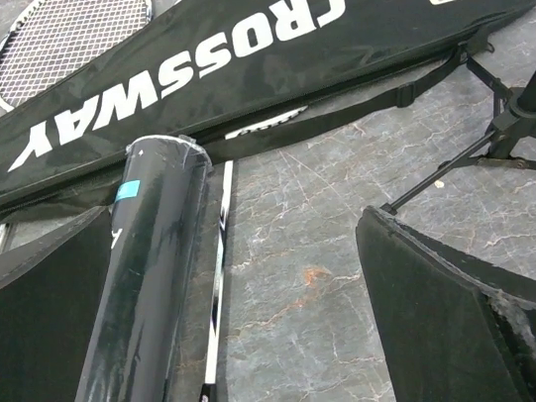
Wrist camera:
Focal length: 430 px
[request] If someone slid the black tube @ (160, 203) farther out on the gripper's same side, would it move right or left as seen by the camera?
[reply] left
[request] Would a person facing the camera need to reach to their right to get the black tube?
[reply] yes
